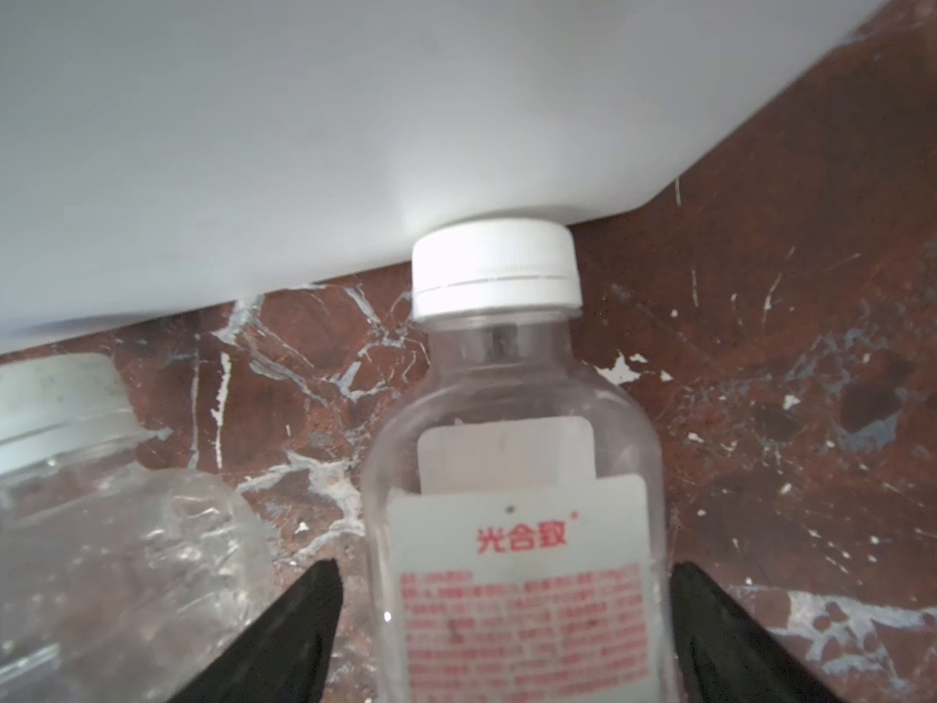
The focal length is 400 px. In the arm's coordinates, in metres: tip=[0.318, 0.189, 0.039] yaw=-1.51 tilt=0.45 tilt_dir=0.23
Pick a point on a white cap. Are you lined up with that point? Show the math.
White cap: at (484, 265)
Where the gripper would land: (494, 581)
Offset right in the image ≈ -0.001 m
Offset up in the image ≈ 0.068 m
Image right, in the arm's axes = (cos(yaw), sin(yaw)) = (cos(-1.51), sin(-1.51)) = (0.061, -0.998)
Image up, in the arm's axes = (-sin(yaw), cos(yaw)) = (0.998, 0.061)
Move = offset right * image right + offset up * image up = -0.001 * (0.061, -0.998) + 0.068 * (0.998, 0.061) = (0.068, 0.005) m
Target = tip + move = (0.318, 0.189) + (0.068, 0.005) = (0.386, 0.194) m
Distance to move = sqrt(0.068^2 + 0.005^2) = 0.068 m
Lined up (within 0.02 m)? 0.068 >= 0.02, so no
